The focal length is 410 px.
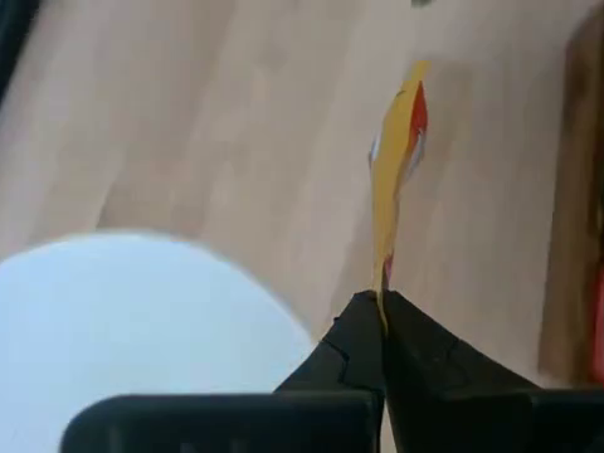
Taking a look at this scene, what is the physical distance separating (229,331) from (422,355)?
240mm

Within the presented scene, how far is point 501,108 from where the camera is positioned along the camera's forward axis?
0.923 feet

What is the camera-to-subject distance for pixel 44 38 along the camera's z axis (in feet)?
1.116

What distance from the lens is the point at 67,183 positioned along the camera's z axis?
1.061 ft

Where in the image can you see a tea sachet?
(397, 151)

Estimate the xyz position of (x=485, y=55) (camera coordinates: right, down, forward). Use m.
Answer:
(0.134, -0.125, 0.287)

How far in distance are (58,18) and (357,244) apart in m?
0.300

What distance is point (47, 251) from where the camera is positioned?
0.317 meters

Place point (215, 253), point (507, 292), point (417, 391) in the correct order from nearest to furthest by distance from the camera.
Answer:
point (417, 391)
point (507, 292)
point (215, 253)

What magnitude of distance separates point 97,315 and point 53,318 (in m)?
0.034

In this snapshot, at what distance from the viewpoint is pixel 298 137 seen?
301 mm

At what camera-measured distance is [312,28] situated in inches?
12.17

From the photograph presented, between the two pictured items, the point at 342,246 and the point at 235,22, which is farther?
the point at 235,22

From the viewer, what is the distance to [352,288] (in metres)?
0.283

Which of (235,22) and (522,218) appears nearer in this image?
(522,218)

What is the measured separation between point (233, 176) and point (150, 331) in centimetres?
12.6

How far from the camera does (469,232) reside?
27.5cm

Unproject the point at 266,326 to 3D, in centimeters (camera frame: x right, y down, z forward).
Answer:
(-2.4, 7.0, 28.7)
